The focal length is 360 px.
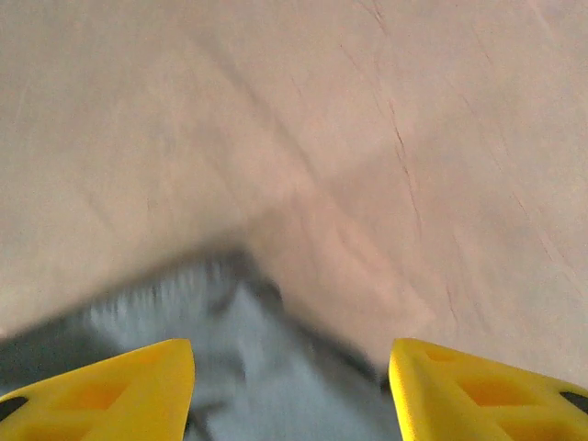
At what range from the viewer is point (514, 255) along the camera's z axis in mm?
210

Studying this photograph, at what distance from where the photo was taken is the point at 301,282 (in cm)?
18.2

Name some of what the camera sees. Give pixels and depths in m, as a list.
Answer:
- shirt (248, 395): 0.186 m

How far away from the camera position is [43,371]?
16.0 centimetres

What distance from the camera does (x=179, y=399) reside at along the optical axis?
84 millimetres

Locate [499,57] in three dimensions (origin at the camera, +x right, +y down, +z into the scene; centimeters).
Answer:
(11.0, -8.6, 18.6)

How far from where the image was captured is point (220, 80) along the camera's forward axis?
0.157m

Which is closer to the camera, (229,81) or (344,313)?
(229,81)

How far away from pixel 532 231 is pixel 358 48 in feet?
0.482

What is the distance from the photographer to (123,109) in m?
0.150

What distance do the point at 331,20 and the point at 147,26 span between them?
0.262 feet

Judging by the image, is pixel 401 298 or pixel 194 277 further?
pixel 401 298

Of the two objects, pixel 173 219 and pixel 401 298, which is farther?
pixel 401 298

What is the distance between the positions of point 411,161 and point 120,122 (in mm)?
138

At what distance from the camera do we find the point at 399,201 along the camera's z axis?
18.7 centimetres

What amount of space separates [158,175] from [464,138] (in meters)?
0.155

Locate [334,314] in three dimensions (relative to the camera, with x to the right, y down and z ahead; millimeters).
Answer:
(24, 49, 190)

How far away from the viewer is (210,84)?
15.6cm
